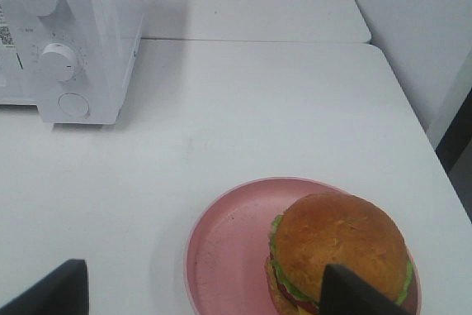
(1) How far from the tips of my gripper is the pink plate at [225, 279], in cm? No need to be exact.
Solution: Roughly 27 cm.
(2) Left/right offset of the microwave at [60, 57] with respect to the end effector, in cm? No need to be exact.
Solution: 15 cm to the left.
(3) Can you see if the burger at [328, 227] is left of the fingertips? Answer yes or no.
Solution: No.
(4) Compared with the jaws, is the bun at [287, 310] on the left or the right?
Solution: Right.
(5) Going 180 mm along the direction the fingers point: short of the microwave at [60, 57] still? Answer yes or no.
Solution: Yes.
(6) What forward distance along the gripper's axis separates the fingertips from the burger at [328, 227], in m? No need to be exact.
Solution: Roughly 0.16 m.
